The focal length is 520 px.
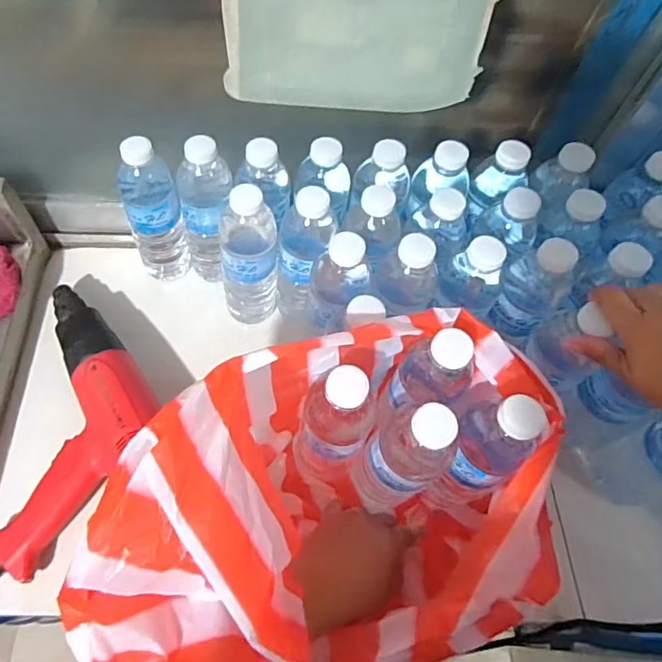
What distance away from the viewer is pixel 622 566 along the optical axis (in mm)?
579

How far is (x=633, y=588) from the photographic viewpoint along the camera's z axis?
572 mm

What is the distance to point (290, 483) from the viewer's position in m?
0.540

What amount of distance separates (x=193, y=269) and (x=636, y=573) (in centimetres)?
57.8

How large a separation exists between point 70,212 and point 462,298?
19.01 inches

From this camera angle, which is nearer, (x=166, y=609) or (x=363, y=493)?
(x=166, y=609)

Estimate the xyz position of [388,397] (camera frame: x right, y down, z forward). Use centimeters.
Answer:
(4.8, 5.6, 49.1)

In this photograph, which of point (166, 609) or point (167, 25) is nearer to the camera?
point (166, 609)

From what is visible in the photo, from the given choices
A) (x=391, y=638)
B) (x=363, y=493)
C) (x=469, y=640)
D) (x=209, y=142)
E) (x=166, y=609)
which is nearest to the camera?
(x=166, y=609)

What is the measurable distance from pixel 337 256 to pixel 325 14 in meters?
0.204

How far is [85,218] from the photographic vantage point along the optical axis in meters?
0.636

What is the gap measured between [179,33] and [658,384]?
64.6 centimetres

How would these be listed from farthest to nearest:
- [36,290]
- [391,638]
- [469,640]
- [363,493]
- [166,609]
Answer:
1. [36,290]
2. [363,493]
3. [469,640]
4. [391,638]
5. [166,609]

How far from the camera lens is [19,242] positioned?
1.956ft

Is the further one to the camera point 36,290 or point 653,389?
point 36,290

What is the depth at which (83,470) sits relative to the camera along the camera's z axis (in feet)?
1.621

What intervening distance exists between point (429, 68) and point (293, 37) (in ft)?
0.433

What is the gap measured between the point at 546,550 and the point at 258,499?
0.228 m

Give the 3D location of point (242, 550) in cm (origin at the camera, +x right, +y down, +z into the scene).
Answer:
(-5.4, 12.4, 31.1)

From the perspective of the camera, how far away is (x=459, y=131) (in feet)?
2.786

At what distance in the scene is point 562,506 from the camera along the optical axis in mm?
582

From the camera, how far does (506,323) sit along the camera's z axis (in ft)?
1.760

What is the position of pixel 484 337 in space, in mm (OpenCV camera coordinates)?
(123, 2, 455)
